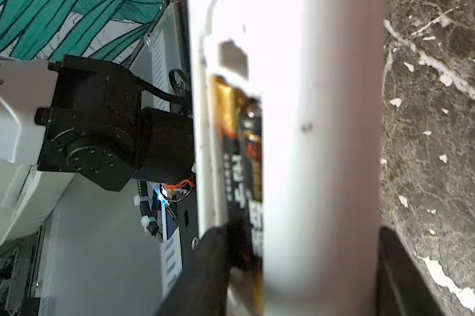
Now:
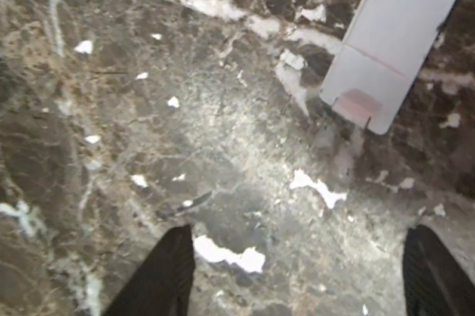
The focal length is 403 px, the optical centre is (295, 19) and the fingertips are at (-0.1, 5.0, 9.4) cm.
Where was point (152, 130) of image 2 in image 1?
[422, 171]
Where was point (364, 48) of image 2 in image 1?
out of view
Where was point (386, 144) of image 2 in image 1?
out of view
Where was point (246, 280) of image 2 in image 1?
[459, 312]
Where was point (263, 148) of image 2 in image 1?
out of view
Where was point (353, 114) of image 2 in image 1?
out of view
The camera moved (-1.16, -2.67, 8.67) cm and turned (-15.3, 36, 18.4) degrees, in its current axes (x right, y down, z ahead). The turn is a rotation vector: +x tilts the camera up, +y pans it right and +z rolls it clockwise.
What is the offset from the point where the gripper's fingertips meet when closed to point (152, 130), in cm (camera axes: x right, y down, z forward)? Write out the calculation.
In image 1: (422, 171)
Lens distortion: small, but non-square pixels can throw off triangulation
Depth by eye ≈ 15.6 cm
Right of the camera ≈ -5.6 cm
Down from the camera ≈ 4.0 cm
From the fingertips = (right, down, depth) − fingertips = (-5.6, 4.0, 15.6) − (-0.1, 5.0, 9.4) = (-5.5, -1.0, 6.2) cm
Would the fingertips close on that exact spot? no
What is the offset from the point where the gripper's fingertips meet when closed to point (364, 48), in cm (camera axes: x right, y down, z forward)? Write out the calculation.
In image 1: out of view, so can't triangulate
Depth by eye ≈ 12.9 cm
Right of the camera = (x − centre x) × depth / focal length = (364 − 295) × 12.9 / 403 = 2.2 cm
Down from the camera = (y − centre y) × depth / focal length = (48 − 19) × 12.9 / 403 = 0.9 cm
From the fingertips = (right, down, depth) − fingertips = (2.2, 0.9, 12.9) − (-0.1, 5.0, 9.4) = (2.3, -4.1, 3.5) cm
Would the fingertips close on that exact spot? no
